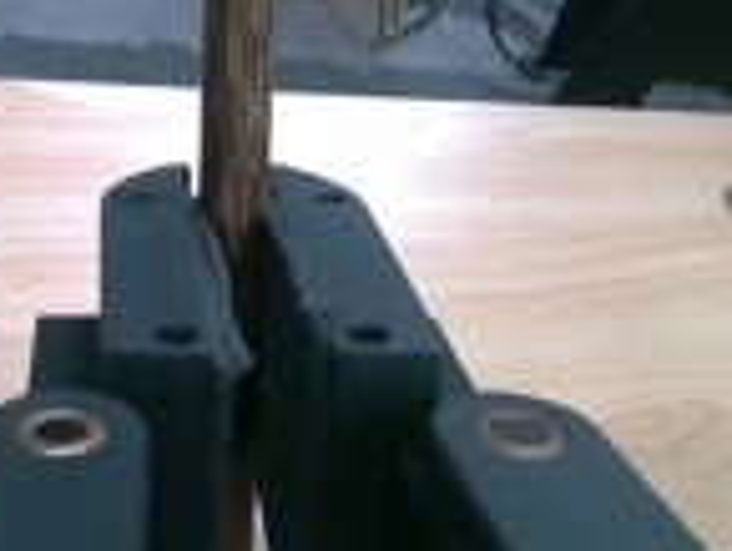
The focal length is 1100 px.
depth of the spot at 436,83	186 cm.
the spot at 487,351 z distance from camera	41 cm.
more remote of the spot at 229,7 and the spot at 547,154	The spot at 547,154.
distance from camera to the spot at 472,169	50 cm.
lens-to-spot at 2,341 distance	32 cm.
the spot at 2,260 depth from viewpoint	34 cm.
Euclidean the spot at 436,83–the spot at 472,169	139 cm.
